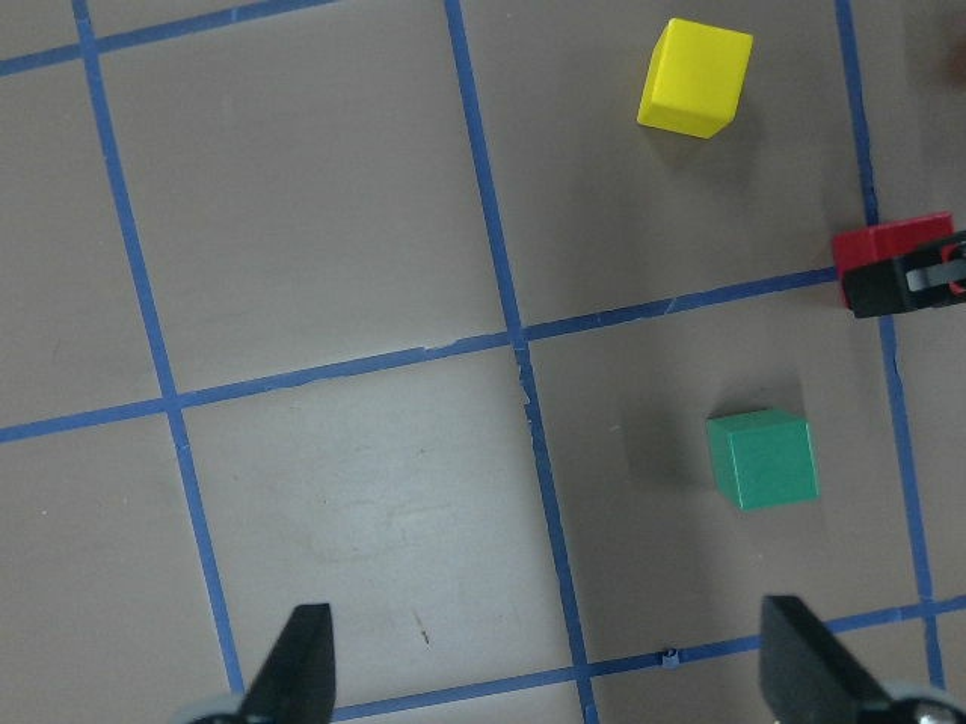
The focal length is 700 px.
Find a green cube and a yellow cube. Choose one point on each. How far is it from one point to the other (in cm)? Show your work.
Green cube: at (762, 460), depth ≈ 42.3 cm
Yellow cube: at (699, 61), depth ≈ 39.8 cm
Gap across the image ≈ 23.5 cm
Depth gap = 42.3 − 39.8 = 2.5 cm
Total distance = √(gap across the image² + depth gap²) = √(23.5² + 2.5²) = 23.6 cm
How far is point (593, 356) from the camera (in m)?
0.467
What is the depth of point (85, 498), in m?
0.483
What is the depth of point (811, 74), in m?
0.447
